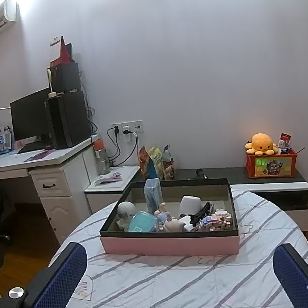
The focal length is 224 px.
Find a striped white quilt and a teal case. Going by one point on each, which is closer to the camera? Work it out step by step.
Striped white quilt: at (183, 303), depth ≈ 31.7 cm
Teal case: at (143, 222), depth ≈ 45.3 cm
Comparison: 31.7 < 45.3
Closer: striped white quilt
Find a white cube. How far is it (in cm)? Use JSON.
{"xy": [191, 204], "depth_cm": 50.4}
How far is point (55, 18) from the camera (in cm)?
126.5
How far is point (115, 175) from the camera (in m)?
1.517
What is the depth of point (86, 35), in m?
1.320
